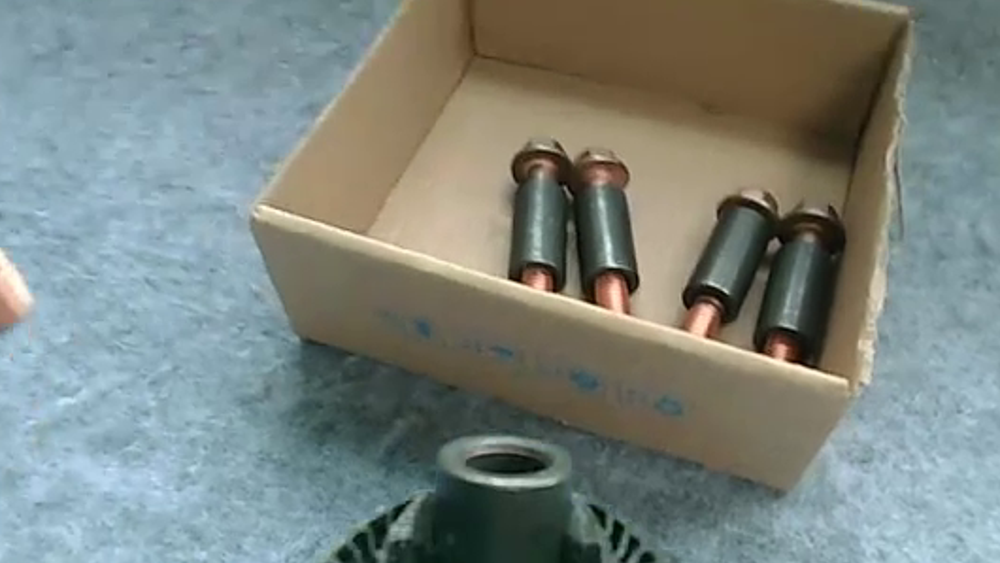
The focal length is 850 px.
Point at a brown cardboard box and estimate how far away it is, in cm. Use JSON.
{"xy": [725, 80], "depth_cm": 30.6}
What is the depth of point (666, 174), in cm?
29.7
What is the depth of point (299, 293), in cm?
23.4
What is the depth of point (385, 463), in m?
0.235
